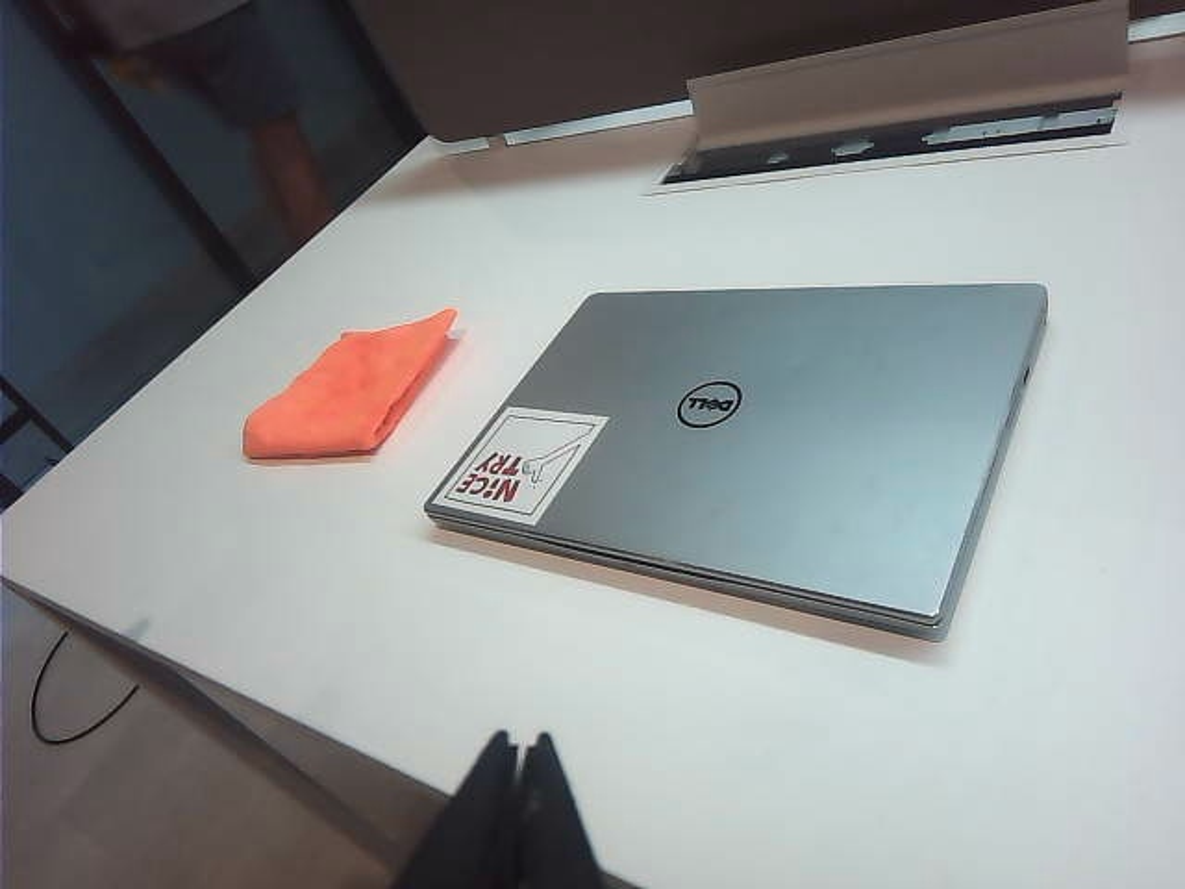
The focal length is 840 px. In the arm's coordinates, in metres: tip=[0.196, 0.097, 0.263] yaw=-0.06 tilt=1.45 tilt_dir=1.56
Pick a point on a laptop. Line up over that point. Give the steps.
Laptop: at (791, 449)
Spot straight below the gripper: below the picture
Offset right in the picture ≈ 0.027 m
Offset up in the picture ≈ 0.301 m
Picture right, in the arm's axes = (cos(yaw), sin(yaw)) = (cos(-0.06), sin(-0.06)) = (0.998, -0.060)
Picture up, in the arm's axes = (-sin(yaw), cos(yaw)) = (0.060, 0.998)
Move = offset right · picture right + offset up · picture up = 0.027 · (0.998, -0.060) + 0.301 · (0.060, 0.998) = (0.045, 0.299) m
New position = tip + move = (0.196, 0.097) + (0.045, 0.299) = (0.241, 0.396) m
Distance to move = √(0.045² + 0.299²) = 0.302 m
Lined up to begin with (within 0.02 m)? 0.302 ≥ 0.02, so no
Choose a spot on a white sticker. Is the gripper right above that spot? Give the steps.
White sticker: at (521, 463)
Spot straight below the gripper: below the picture
Offset right in the picture ≈ -0.140 m
Offset up in the picture ≈ 0.357 m
Picture right, in the arm's axes = (cos(yaw), sin(yaw)) = (cos(-0.06), sin(-0.06)) = (0.998, -0.060)
Picture up, in the arm's axes = (-sin(yaw), cos(yaw)) = (0.060, 0.998)
Move = offset right · picture right + offset up · picture up = -0.140 · (0.998, -0.060) + 0.357 · (0.060, 0.998) = (-0.118, 0.365) m
New position = tip + move = (0.196, 0.097) + (-0.118, 0.365) = (0.078, 0.462) m
Distance to move = √((-0.118)² + 0.365²) = 0.384 m
Lined up (within 0.02 m)? 0.384 ≥ 0.02, so no
